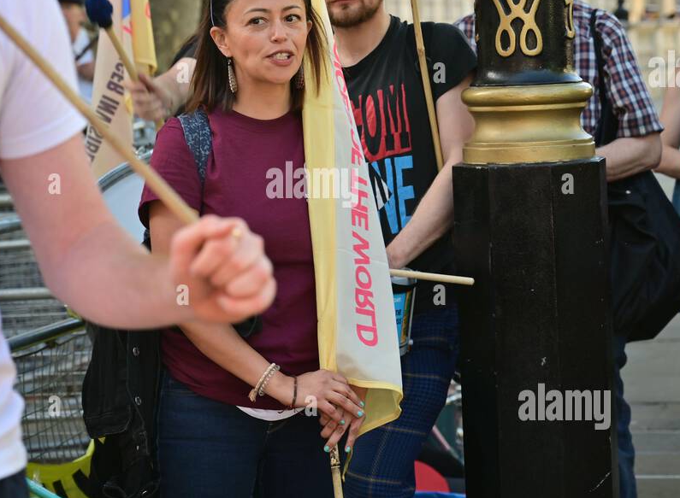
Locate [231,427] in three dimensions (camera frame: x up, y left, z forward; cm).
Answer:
(-42, 26, 357)

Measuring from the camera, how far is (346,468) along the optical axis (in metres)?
4.03

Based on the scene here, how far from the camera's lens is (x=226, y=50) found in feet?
12.1

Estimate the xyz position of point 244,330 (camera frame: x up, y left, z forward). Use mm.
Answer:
(-189, 223, 3529)

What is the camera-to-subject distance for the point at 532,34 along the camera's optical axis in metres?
3.92

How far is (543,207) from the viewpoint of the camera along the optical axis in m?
3.83

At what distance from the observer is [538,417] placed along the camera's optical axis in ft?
12.6

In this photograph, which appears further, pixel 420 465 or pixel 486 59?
pixel 420 465

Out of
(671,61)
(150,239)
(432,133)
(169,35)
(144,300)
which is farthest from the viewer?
(169,35)

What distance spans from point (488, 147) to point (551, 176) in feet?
0.59

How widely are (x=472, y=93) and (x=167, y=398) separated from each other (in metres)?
1.13

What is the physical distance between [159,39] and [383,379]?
7566mm

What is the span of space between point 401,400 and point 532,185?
65 centimetres

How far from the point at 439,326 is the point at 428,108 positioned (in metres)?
0.60

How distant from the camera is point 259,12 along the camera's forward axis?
365 cm

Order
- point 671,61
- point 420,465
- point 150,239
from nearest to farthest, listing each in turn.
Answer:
1. point 150,239
2. point 420,465
3. point 671,61

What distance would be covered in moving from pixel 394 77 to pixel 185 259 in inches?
99.0

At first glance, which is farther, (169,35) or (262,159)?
(169,35)

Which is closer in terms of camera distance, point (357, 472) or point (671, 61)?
point (357, 472)

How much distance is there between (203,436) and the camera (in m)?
3.55

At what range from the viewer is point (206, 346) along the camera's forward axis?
3.46m

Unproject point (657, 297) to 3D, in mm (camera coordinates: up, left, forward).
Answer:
(-152, -990, 4760)

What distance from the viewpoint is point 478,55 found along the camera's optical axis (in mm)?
4058
